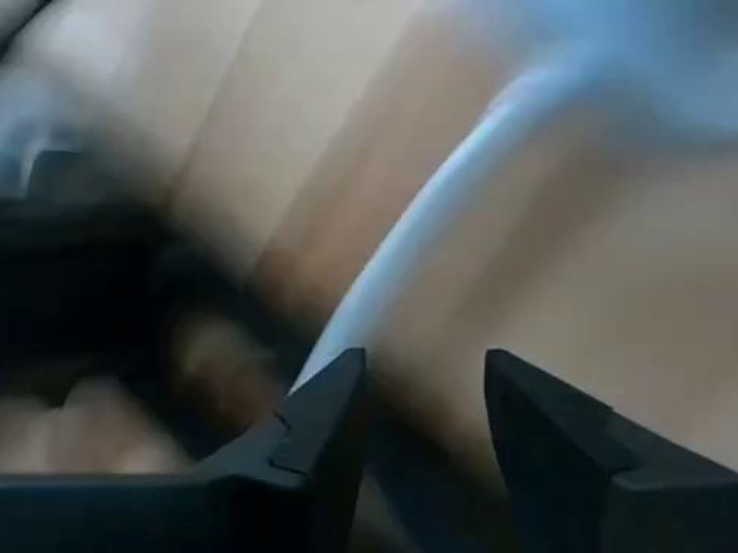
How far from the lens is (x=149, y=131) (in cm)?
20.8

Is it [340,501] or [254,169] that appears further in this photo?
[254,169]

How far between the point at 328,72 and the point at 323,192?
4.0 centimetres

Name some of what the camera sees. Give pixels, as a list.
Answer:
- blurred white cord (392, 277)

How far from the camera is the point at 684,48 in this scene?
0.12 metres

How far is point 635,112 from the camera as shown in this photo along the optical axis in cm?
12.9

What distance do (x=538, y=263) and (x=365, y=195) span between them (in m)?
0.06

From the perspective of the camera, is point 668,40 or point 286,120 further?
point 286,120

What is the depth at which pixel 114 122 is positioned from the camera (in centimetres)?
21.6

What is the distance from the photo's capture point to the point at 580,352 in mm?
143

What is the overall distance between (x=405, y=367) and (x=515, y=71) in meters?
0.10

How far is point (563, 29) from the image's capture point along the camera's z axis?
0.14 meters

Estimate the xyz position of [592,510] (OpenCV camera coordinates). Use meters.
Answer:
(0.029, 0.030, 0.062)

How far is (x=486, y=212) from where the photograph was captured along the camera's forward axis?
0.496 ft

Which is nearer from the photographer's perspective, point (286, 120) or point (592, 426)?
point (592, 426)

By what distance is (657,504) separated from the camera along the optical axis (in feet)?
0.17

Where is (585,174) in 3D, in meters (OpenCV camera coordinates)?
(0.060, -0.028, 0.137)

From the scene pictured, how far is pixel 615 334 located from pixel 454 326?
1.87 inches
